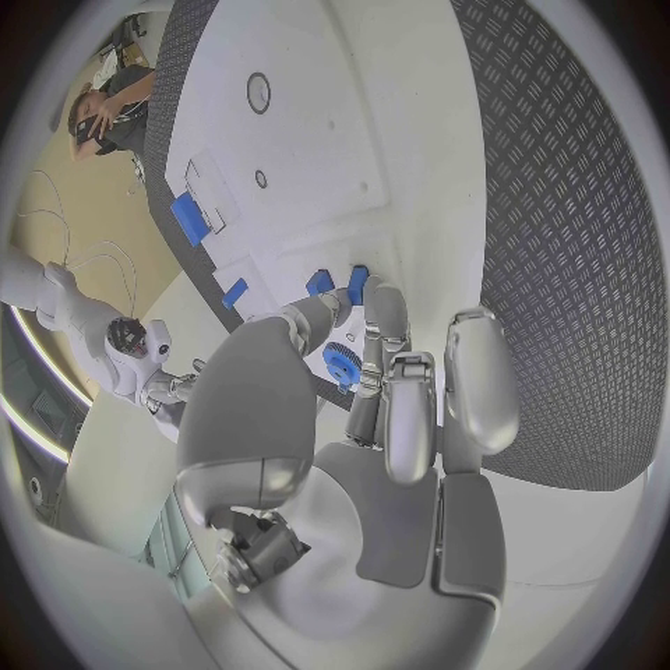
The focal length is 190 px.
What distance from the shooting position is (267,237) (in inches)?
6.62

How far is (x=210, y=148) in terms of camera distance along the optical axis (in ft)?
0.407

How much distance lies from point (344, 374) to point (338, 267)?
0.416ft

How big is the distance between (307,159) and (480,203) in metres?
0.097

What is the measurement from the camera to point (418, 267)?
110mm

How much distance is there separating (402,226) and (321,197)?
2.05 inches

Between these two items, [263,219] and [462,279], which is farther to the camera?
[263,219]

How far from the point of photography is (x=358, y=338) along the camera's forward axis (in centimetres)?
19.3

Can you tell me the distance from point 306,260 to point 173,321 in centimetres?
183.6

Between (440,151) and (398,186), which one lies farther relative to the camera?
(398,186)

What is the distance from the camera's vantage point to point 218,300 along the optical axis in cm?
47.7

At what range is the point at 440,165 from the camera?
2.69 inches

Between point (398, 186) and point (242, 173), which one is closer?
point (398, 186)

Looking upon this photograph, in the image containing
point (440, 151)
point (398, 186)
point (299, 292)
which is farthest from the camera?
point (299, 292)

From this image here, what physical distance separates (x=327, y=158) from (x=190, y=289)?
196.6 cm

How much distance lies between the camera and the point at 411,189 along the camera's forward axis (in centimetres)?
8.3

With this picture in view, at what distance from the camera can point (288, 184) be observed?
4.44 inches

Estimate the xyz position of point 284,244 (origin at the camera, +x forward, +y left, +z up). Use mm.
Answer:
(163, 50, 67)

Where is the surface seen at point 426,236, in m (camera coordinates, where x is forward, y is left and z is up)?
(0.095, -0.050, 0.045)

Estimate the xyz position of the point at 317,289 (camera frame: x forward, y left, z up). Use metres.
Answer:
(0.143, 0.016, 0.029)

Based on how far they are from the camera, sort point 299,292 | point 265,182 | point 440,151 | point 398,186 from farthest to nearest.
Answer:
1. point 299,292
2. point 265,182
3. point 398,186
4. point 440,151

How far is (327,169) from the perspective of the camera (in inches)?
3.68
